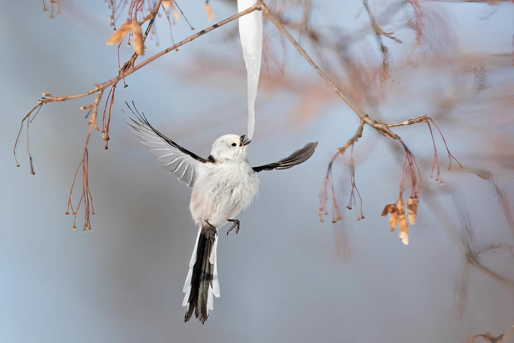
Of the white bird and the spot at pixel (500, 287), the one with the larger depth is the spot at pixel (500, 287).
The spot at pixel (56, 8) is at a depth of five hundred thirty-nine millimetres.
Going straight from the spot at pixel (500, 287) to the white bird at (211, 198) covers three hundred twenty-one millimetres.
